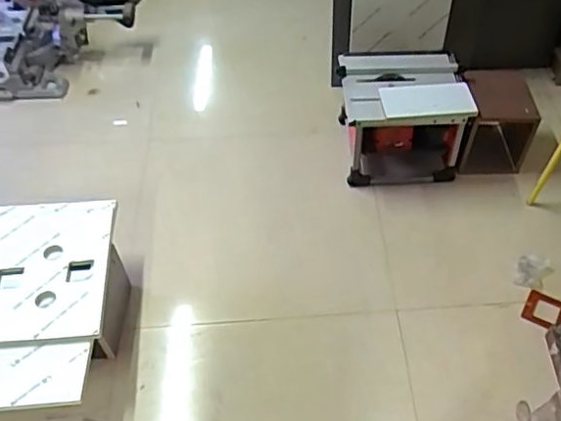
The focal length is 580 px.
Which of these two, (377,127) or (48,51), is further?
(48,51)

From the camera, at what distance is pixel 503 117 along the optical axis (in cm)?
195.9

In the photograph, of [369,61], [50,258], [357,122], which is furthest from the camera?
[369,61]

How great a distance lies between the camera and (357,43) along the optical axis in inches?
86.78

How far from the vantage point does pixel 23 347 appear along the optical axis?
141.0 cm

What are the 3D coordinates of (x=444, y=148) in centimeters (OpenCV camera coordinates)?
(54.2, -20.3, 187.5)

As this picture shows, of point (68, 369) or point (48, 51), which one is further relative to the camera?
point (48, 51)

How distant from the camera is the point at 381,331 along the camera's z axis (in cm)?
163.1

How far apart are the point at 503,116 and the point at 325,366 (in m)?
1.063

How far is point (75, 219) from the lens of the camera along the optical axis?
5.353ft

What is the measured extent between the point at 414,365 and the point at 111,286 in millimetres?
865

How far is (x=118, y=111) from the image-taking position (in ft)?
7.237

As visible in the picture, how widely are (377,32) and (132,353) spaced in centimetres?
141.0

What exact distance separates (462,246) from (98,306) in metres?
1.249

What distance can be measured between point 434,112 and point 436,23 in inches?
21.96

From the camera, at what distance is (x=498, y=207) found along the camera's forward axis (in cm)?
198.1

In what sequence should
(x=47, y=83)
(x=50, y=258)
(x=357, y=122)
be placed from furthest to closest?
(x=47, y=83)
(x=357, y=122)
(x=50, y=258)

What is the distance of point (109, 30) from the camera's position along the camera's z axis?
2.350m

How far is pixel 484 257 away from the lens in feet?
6.655

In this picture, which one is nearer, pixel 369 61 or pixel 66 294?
pixel 66 294

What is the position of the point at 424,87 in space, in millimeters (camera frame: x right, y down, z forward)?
(472, -399, 1877)

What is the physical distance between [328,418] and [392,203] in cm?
85.1

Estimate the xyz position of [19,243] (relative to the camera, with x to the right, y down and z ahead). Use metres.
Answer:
(-0.678, 0.090, 1.607)
